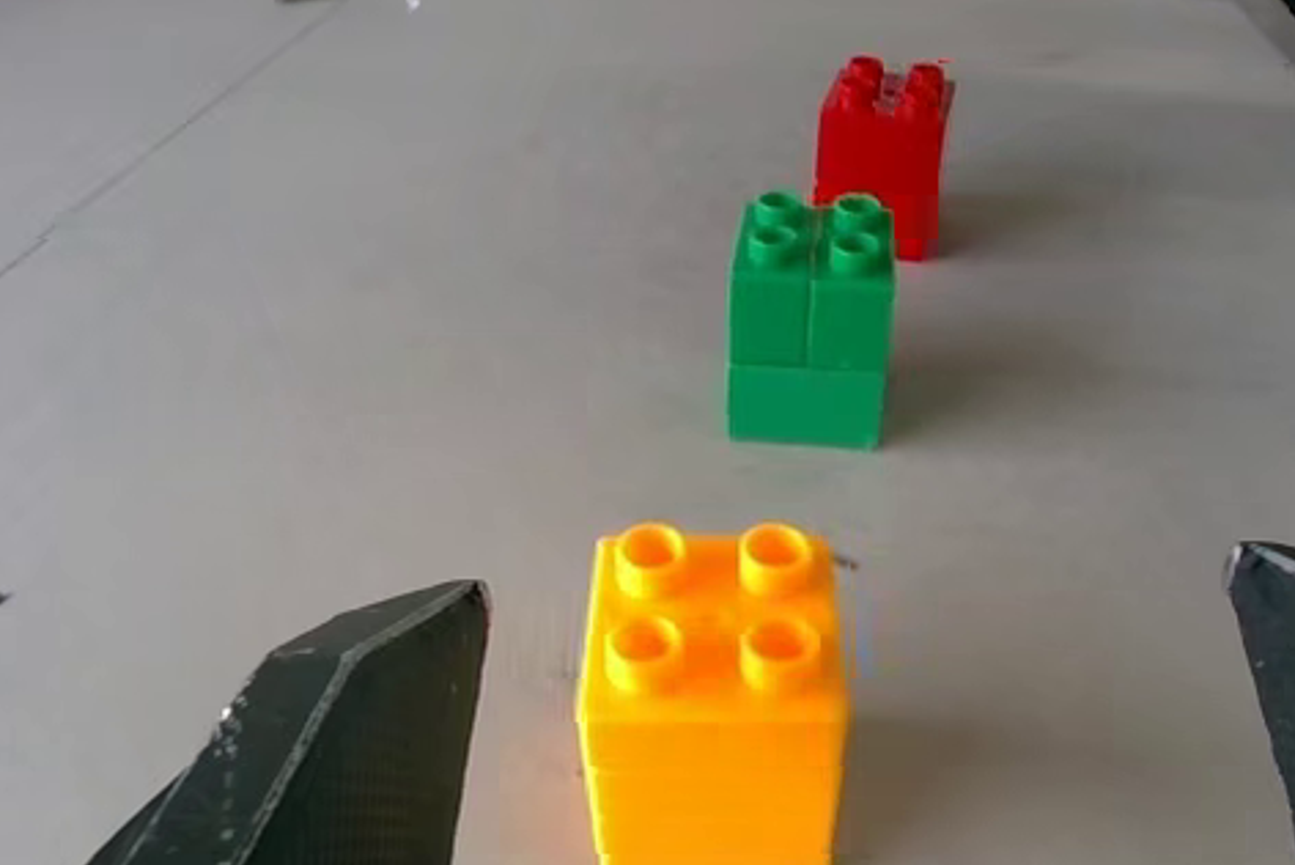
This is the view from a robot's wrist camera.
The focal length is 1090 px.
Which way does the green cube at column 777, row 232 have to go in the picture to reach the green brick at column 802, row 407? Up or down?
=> Down.
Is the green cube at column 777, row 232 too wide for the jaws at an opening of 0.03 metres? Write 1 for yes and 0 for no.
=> 0
